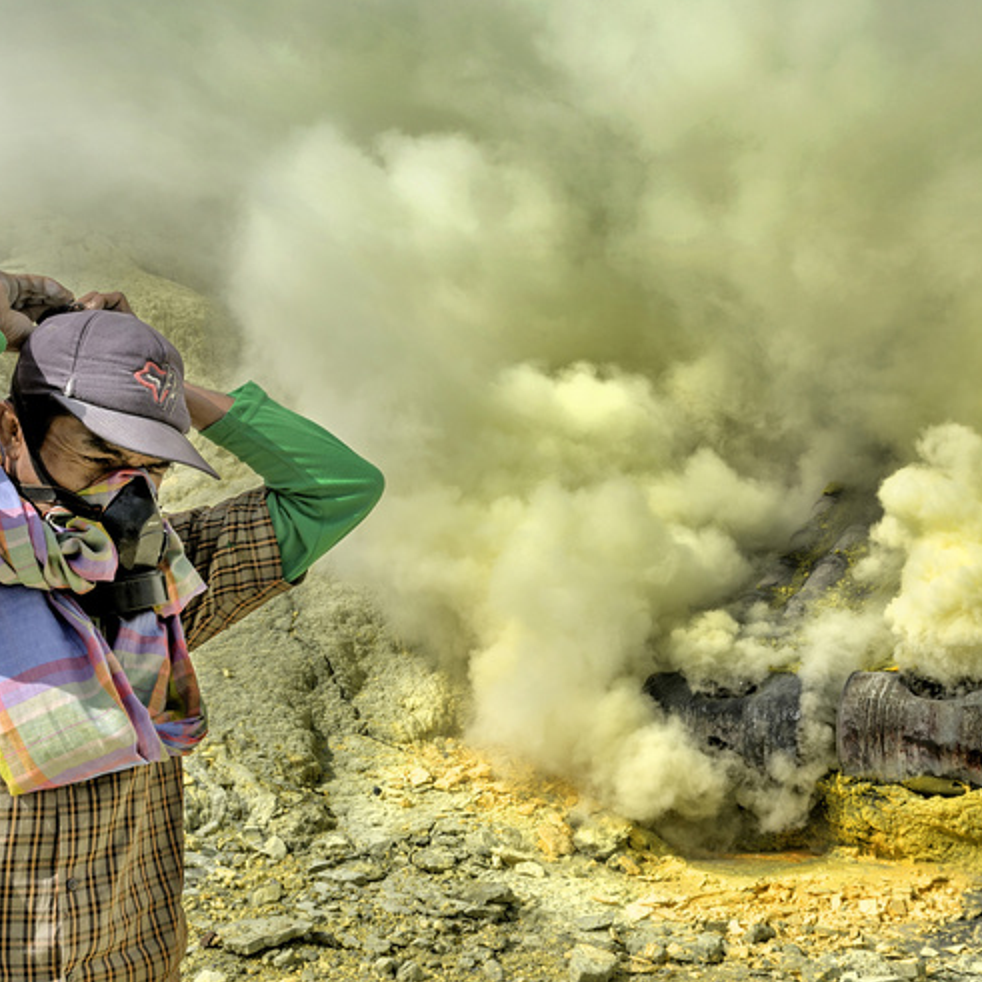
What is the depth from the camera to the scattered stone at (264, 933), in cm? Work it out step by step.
Opposite edges: (218, 940), (312, 928)
Physical span parallel to the image plane ≈ 36.8 cm
Span in the image = √((312 − 218)² + (940 − 928)²) = 95 px
Focal length ≈ 1180 px
Depth = focal length × physical span / span in the image = 1180 × 36.8 / 95 = 457.1 cm
